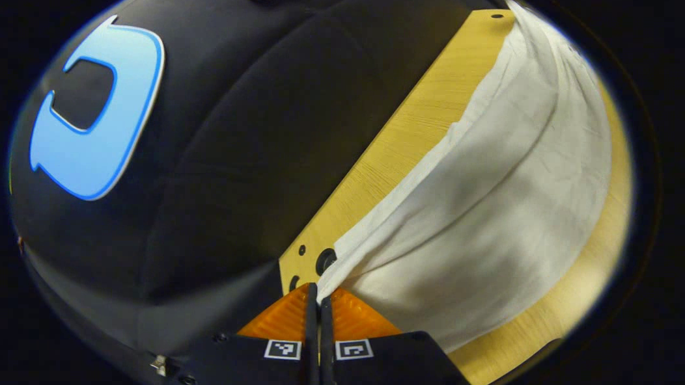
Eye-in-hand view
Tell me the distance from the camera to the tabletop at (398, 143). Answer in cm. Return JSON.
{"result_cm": 32}
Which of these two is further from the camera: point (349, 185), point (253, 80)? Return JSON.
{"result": "point (349, 185)"}
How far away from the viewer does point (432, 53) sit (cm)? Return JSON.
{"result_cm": 29}
